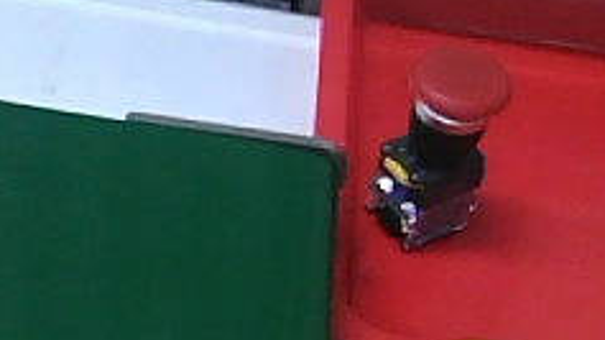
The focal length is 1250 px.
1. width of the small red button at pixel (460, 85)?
Approx. 3.6 cm.
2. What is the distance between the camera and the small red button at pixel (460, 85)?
Approx. 46.3 cm.
